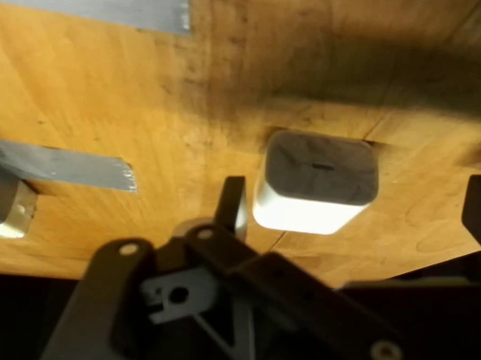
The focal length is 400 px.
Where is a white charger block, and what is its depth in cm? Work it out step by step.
Position in the image: (317, 185)
Endpoints: (259, 176), (376, 193)
Span in pixels = √((376 − 259)² + (193 − 176)²) = 118 px
Physical span ≈ 4.4 cm
Depth = focal length × physical span ÷ span in pixels = 400 × 4.4 ÷ 118 = 14.9 cm
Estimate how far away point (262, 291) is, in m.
0.082
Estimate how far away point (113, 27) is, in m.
0.109
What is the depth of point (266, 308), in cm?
8.3
